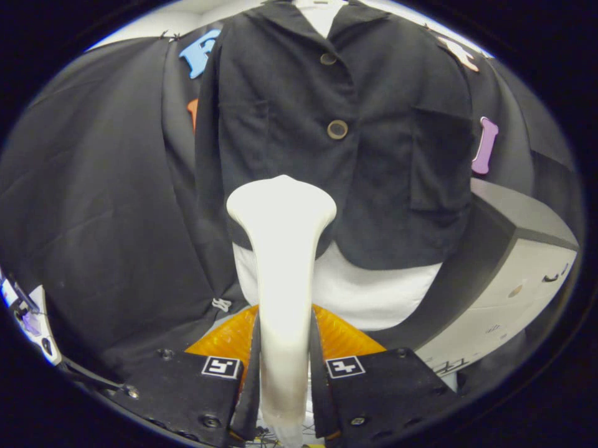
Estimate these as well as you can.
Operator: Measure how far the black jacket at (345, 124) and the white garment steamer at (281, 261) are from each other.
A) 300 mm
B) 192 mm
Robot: B
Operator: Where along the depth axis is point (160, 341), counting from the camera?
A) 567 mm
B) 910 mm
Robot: B
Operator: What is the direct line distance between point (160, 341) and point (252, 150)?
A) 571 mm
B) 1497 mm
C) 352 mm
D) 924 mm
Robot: B
